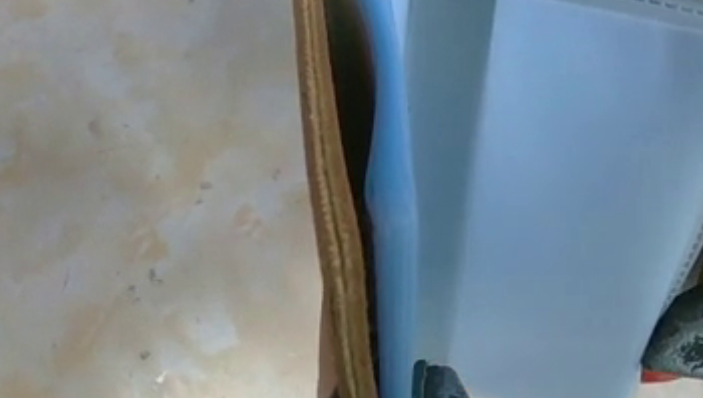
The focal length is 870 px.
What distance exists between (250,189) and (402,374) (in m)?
0.139

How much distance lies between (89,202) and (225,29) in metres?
0.062

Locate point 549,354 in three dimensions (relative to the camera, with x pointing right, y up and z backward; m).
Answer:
(0.035, -0.027, -0.149)

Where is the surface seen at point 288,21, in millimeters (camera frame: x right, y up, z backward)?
(-18, 50, -255)

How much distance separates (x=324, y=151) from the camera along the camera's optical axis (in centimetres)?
10.8

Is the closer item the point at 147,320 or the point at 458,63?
the point at 458,63

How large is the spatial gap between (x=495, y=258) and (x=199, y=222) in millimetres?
110

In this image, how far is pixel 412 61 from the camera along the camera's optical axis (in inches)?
4.75

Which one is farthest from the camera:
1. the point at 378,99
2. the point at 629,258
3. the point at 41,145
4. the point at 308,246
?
the point at 308,246

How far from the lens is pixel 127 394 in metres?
0.211

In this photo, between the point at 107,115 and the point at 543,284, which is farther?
the point at 107,115

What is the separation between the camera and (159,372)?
0.217 metres

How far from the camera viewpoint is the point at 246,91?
0.799 feet

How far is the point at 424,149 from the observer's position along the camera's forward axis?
5.04 inches

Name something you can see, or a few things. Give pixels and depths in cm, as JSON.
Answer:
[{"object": "frosted plastic sleeves", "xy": [585, 175], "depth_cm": 13.0}]

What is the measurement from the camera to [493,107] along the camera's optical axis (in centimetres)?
12.5

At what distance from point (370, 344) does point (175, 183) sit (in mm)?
132

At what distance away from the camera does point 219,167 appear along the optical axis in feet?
0.773
